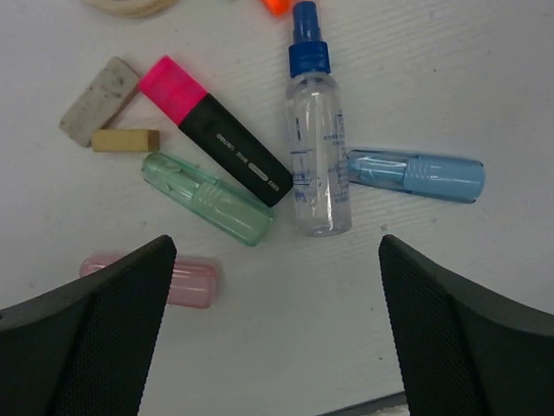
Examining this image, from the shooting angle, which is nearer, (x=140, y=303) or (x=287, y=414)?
(x=140, y=303)

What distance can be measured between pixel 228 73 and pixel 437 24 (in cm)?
12.8

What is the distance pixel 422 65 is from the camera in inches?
9.15

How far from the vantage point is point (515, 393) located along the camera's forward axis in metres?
0.060

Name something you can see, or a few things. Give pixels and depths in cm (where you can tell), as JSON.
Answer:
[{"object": "pink-capped highlighter", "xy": [216, 131], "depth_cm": 22.8}, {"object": "clear bottle", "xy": [314, 145]}]

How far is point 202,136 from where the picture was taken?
0.750ft

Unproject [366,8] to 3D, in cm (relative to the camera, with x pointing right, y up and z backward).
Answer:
(5.2, 11.7, -22.8)

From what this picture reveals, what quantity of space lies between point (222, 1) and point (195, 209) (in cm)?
12.3

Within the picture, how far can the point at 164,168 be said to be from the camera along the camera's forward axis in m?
0.239

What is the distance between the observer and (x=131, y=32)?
235 mm

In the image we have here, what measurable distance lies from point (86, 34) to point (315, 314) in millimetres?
221

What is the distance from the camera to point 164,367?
270 millimetres

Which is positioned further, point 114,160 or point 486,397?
point 114,160

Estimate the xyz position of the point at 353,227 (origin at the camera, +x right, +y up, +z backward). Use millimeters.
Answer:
(48, -12, -250)

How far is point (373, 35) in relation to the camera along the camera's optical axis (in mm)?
231

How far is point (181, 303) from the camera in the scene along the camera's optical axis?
0.251m

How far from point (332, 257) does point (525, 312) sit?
0.175 meters
